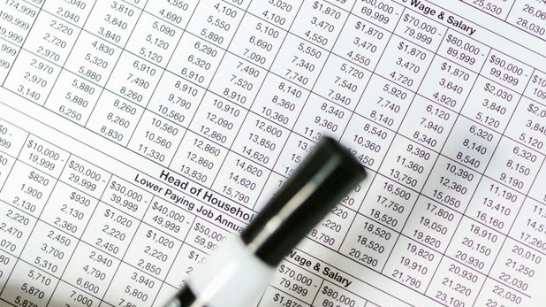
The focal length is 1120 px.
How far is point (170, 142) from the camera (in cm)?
32.9
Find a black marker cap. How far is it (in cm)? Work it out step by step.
Pixel: (304, 200)
Opposite edges: (254, 253), (349, 150)
Apparent size = sqrt((349 - 254)^2 + (253 - 150)^2) = 140 px
True size ≈ 3.4 cm
Distance from the camera = focal length * true size / apparent size = 1120 * 3.4 / 140 = 27.2 cm
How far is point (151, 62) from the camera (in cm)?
33.0
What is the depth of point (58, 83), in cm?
33.2
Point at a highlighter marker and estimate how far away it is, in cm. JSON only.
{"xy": [264, 242], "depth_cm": 27.9}
